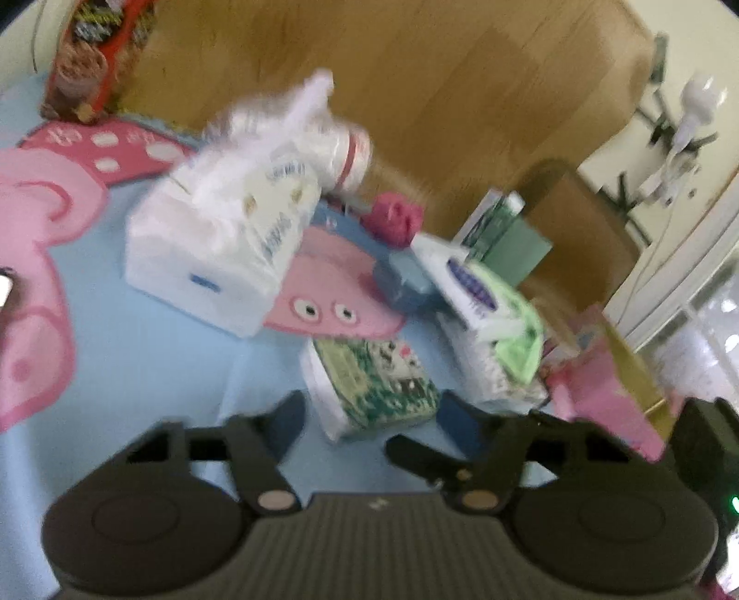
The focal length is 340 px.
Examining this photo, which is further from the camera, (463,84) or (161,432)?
(463,84)

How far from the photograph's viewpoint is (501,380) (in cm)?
23.9

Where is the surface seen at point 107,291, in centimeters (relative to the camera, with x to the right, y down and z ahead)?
(-14.5, -1.0, 13.8)

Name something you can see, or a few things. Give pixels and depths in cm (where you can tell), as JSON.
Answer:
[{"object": "pink tin", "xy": [614, 383], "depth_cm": 30.3}, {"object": "blue cartoon tablecloth", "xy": [162, 369], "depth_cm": 13.5}, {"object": "small green-patterned tissue pack", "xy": [370, 383]}]

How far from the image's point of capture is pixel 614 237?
1.712 feet

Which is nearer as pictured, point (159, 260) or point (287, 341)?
point (159, 260)

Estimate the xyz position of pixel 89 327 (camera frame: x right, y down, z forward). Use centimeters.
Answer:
(-14.2, 0.9, 12.0)

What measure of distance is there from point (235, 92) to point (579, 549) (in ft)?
1.73

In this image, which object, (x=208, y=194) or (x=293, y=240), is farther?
(x=293, y=240)

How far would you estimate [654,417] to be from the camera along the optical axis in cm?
50.3

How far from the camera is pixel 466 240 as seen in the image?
0.47m

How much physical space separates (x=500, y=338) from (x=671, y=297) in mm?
700

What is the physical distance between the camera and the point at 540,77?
0.36m

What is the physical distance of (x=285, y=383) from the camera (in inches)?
6.85

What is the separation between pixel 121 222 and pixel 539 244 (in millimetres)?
512

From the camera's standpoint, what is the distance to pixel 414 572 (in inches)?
1.60

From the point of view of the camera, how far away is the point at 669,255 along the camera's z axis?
58.3 centimetres

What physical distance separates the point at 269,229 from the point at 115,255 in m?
0.10
